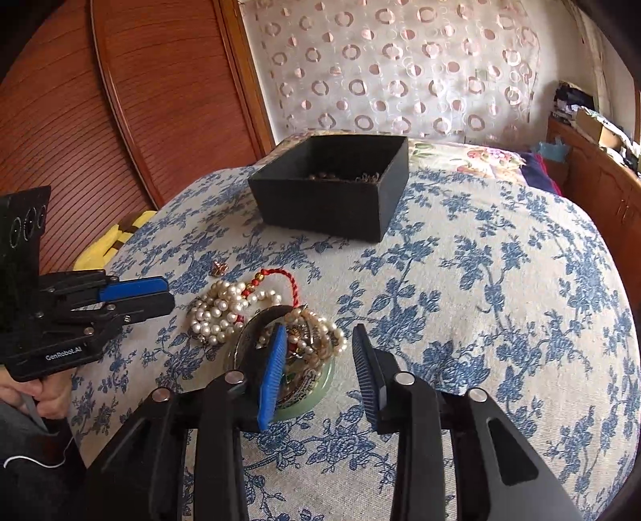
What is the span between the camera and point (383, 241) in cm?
20.6

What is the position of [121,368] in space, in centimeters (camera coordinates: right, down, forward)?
(-18.1, 9.0, 15.8)

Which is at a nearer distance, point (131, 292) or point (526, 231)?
point (131, 292)

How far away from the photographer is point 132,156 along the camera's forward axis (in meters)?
0.639

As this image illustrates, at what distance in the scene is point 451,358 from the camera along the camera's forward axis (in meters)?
0.123

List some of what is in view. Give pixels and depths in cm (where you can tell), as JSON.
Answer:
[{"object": "green dish", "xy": [321, 381], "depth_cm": 12.6}, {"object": "bead bracelets", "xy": [317, 333]}]

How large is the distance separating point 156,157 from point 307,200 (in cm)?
91.4

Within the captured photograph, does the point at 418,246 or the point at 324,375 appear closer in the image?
the point at 324,375

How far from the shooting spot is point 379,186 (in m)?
0.166

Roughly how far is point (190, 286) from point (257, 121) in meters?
1.364

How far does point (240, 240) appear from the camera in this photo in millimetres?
249

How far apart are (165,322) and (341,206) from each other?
0.185 metres

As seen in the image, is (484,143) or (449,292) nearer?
(449,292)

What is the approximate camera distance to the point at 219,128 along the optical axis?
3.284ft

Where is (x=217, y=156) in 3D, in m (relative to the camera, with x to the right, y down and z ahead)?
(-0.497, -0.556, 1.040)

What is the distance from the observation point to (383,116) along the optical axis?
1679 mm

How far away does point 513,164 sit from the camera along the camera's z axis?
0.827 metres

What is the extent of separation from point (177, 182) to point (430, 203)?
100.2 centimetres
